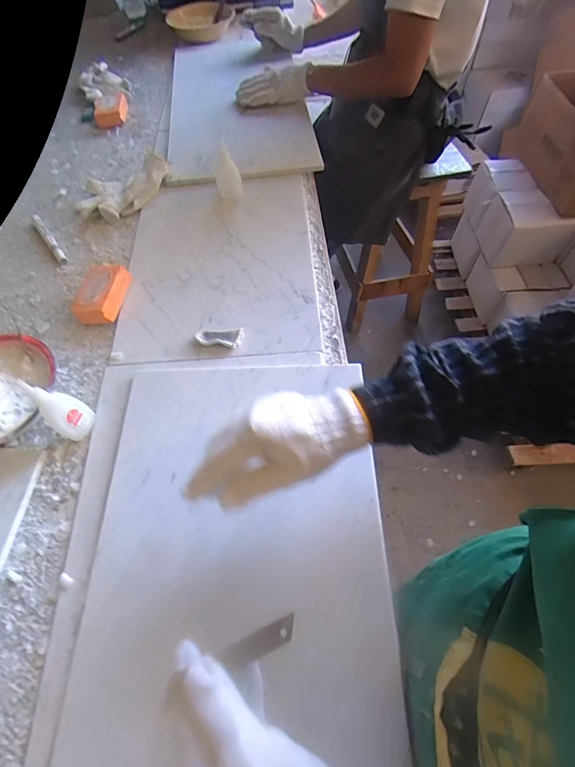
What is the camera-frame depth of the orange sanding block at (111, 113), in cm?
86.0
